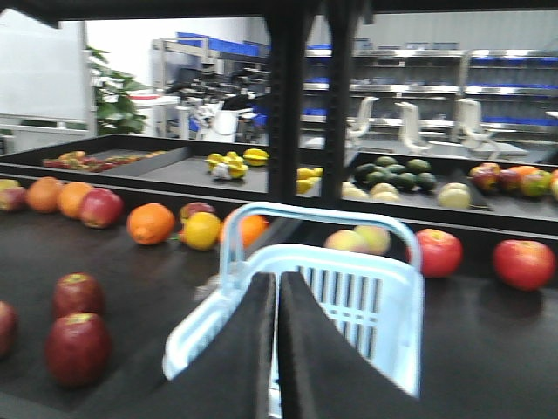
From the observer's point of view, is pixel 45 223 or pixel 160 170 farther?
pixel 160 170

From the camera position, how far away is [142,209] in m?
0.933

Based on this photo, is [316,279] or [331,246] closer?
[316,279]

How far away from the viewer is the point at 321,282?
547 mm

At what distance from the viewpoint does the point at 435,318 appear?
68.4 centimetres

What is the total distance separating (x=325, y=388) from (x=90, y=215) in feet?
3.409

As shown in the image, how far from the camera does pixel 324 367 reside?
0.073m

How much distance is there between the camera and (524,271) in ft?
2.449

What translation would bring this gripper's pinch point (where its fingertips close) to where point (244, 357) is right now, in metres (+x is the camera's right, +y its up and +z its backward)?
(-0.006, 0.002, 0.045)

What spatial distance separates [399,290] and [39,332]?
19.66 inches

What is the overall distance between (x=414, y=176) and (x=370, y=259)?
979 millimetres

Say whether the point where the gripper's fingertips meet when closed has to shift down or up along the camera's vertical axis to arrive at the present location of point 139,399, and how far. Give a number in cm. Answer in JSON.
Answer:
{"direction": "down", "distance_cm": 20.1}

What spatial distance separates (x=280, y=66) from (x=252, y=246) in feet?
1.388

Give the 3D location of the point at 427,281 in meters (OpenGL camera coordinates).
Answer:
(0.279, -0.159, -0.804)

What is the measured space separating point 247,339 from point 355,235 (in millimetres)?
770

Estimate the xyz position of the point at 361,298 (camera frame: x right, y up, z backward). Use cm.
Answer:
(10.6, -12.8, -54.1)

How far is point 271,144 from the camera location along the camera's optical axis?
100.6 centimetres

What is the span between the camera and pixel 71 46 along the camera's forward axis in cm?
189.4

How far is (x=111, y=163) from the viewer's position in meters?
1.647

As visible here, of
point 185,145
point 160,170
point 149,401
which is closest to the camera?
point 149,401

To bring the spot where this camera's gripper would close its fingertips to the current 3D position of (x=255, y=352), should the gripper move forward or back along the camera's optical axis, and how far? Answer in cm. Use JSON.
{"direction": "back", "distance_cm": 4.3}

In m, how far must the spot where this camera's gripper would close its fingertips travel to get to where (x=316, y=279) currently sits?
0.436

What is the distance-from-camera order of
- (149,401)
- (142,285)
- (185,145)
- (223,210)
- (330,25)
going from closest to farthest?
(149,401), (142,285), (330,25), (223,210), (185,145)

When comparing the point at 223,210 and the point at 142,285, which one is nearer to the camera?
the point at 142,285

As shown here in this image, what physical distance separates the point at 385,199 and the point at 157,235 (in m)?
0.561

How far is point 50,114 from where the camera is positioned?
205.1 cm

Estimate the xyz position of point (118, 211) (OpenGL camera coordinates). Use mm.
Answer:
(-381, -39, -1045)
